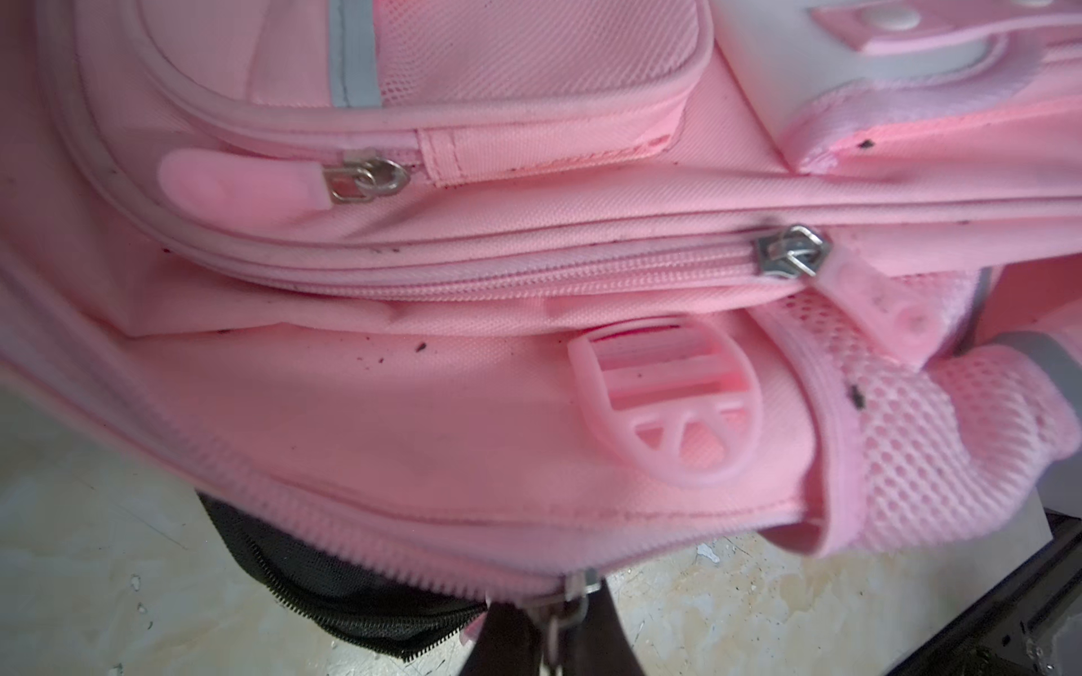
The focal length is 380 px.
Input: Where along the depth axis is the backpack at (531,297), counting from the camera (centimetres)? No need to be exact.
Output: 10
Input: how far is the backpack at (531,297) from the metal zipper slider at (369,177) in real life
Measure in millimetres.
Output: 49
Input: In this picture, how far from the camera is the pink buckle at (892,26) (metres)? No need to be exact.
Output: 0.09
